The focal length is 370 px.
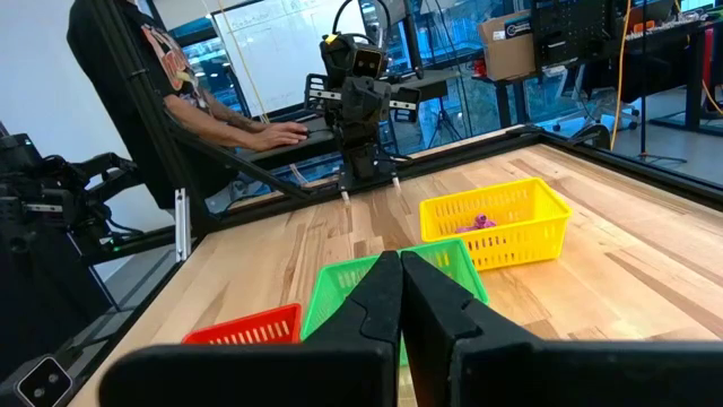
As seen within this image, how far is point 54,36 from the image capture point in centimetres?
261.1

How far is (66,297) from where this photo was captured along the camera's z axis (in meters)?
2.147

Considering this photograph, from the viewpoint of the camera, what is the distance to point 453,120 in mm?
3423

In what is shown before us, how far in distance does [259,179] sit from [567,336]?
619 millimetres

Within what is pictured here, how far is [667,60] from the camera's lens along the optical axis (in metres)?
2.658

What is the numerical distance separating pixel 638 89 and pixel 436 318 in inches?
127.36

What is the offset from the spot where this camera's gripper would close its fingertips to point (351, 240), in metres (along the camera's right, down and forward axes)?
(-0.036, 0.040, 0.456)

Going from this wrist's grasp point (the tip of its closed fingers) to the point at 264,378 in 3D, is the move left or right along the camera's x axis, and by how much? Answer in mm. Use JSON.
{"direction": "left", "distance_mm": 20}

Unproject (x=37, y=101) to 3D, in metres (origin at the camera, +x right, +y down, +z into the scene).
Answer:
(-2.239, -0.684, 2.438)

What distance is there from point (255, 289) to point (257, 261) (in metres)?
0.092

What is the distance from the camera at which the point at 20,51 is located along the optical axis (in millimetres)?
2389

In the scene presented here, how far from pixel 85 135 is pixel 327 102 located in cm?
301.2

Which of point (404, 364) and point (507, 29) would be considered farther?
point (507, 29)

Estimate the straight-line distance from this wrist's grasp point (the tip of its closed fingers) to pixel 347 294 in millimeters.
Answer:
294

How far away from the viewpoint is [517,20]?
2129mm

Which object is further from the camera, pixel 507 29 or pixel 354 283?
pixel 507 29

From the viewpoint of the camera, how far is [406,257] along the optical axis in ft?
0.320

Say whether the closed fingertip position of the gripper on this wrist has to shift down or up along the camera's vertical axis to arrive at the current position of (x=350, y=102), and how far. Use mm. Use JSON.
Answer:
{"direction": "up", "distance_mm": 175}

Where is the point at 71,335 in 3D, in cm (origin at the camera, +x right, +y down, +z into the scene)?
(-176.5, 79.0, 214.0)

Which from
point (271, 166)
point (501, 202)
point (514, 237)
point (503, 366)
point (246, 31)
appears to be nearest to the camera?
point (503, 366)

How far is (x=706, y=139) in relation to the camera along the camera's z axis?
248.8cm

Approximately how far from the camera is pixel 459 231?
46.8 centimetres

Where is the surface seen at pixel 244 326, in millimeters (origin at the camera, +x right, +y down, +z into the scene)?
(-117, 117, 343)

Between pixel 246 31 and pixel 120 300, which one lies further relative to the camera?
pixel 246 31

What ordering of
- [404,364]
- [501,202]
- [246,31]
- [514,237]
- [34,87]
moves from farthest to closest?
[246,31] > [34,87] > [501,202] > [514,237] > [404,364]

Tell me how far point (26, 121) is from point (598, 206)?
3.207 meters

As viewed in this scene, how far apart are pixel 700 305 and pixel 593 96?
330.7 cm
